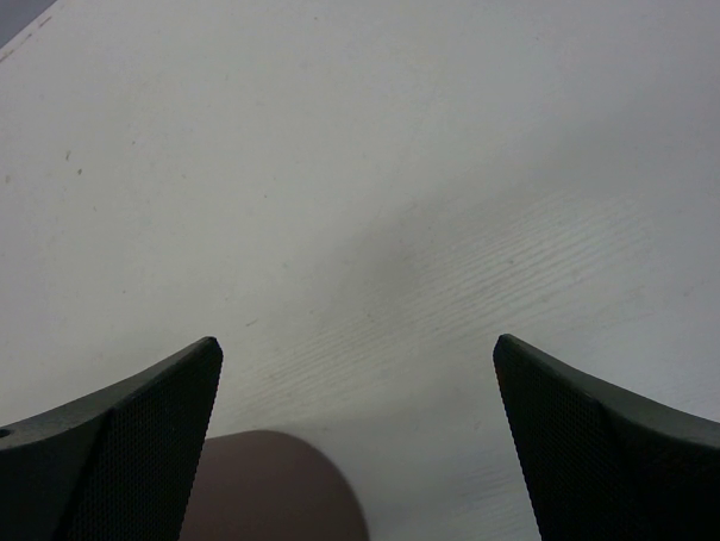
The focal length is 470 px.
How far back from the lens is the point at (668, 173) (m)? The point at (668, 173) is at a depth of 0.270 metres.
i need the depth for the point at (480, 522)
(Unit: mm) The depth of the point at (480, 522) is 279 millimetres.
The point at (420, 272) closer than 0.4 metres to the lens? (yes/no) yes
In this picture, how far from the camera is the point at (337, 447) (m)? From where the picture was taken, the point at (337, 447) is about 0.319 metres away.
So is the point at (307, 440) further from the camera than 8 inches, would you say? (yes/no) yes
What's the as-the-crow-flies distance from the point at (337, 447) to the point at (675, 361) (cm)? The distance from the point at (337, 447) to the point at (675, 361) is 21.3 centimetres.
